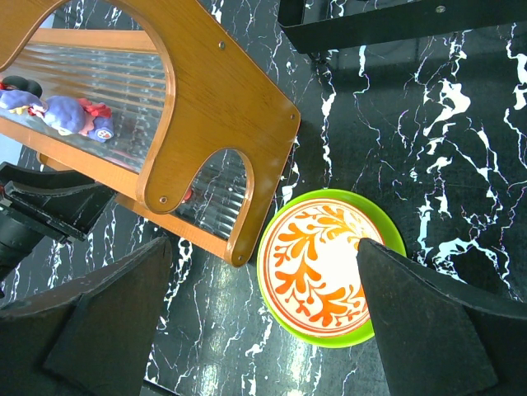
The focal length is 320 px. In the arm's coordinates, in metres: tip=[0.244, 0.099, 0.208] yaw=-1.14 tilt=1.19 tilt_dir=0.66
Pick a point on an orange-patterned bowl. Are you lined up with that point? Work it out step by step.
Orange-patterned bowl: at (308, 271)
Spot straight below the gripper: (364, 266)
Offset right in the image ≈ -0.050 m
Offset up in the image ≈ -0.005 m
Image right, in the arm's axes = (cos(yaw), sin(yaw)) = (cos(-1.14), sin(-1.14)) = (0.418, -0.909)
Image up, in the arm's axes = (-sin(yaw), cos(yaw)) = (0.909, 0.418)
Move = offset right × image right + offset up × image up = -0.050 × (0.418, -0.909) + (-0.005) × (0.909, 0.418) = (-0.025, 0.043) m
Target = tip + move = (0.244, 0.099) + (-0.025, 0.043) = (0.219, 0.142) m
Length of the move = √((-0.025)² + 0.043²) = 0.050 m
Lined up (within 0.02 m)? 0.050 ≥ 0.02, so no
